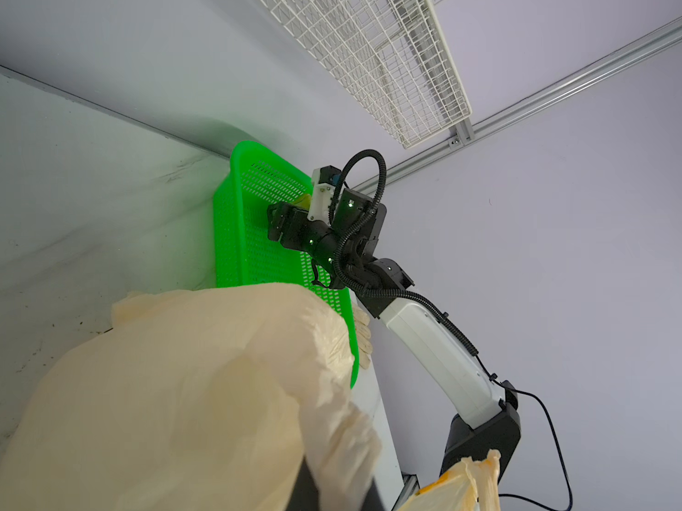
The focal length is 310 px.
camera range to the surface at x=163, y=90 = 42.2 centimetres.
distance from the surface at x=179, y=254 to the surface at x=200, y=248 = 3.6 centimetres.
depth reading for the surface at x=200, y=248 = 46.4 centimetres.
